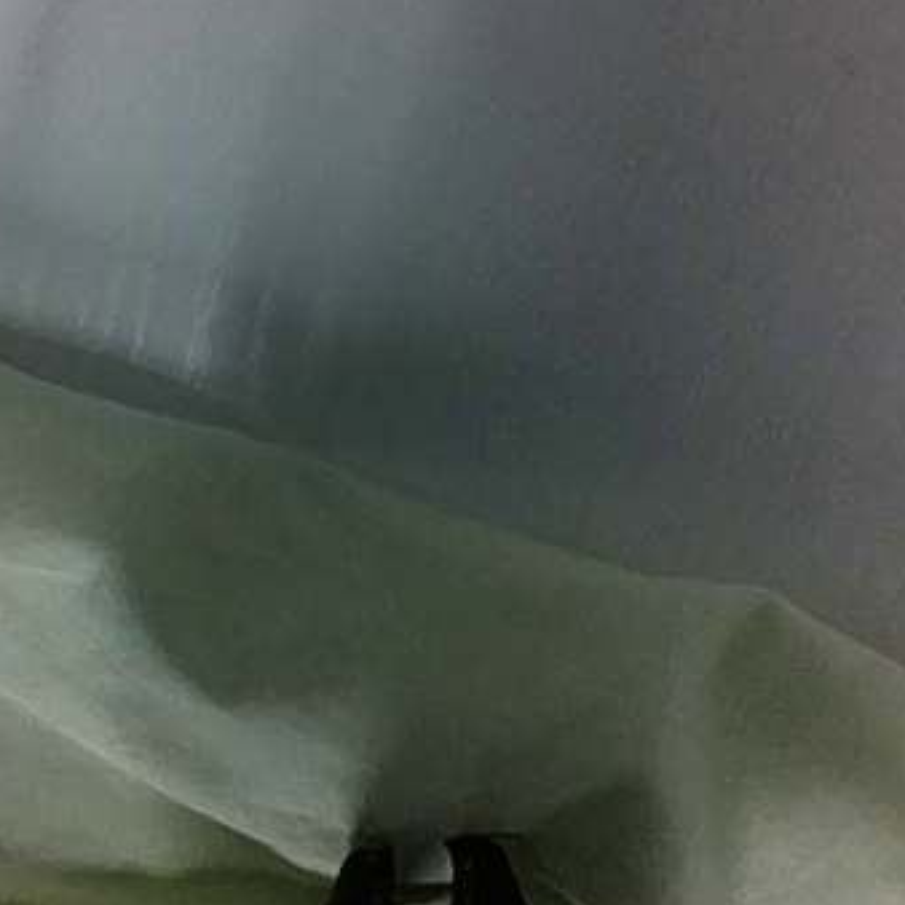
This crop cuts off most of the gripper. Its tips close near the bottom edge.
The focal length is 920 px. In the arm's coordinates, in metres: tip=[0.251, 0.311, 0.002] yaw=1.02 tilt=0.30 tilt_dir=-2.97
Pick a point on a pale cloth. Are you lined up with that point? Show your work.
Pale cloth: at (129, 633)
Where the gripper would land: (422, 888)
Gap right in the picture ≈ -0.028 m
Gap up in the picture ≈ 0.031 m
Picture right, in the arm's axes = (cos(yaw), sin(yaw)) = (cos(1.02), sin(1.02)) = (0.523, 0.852)
Picture up, in the arm's axes = (-sin(yaw), cos(yaw)) = (-0.852, 0.523)
Move = gap right × picture right + gap up × picture up = -0.028 × (0.523, 0.852) + 0.031 × (-0.852, 0.523) = (-0.041, -0.008) m
Goal = tip + move = (0.251, 0.311) + (-0.041, -0.008) = (0.210, 0.303) m
Length of the move = √((-0.041)² + (-0.008)²) = 0.042 m
Lined up (within 0.02 m)? 0.042 ≥ 0.02, so no
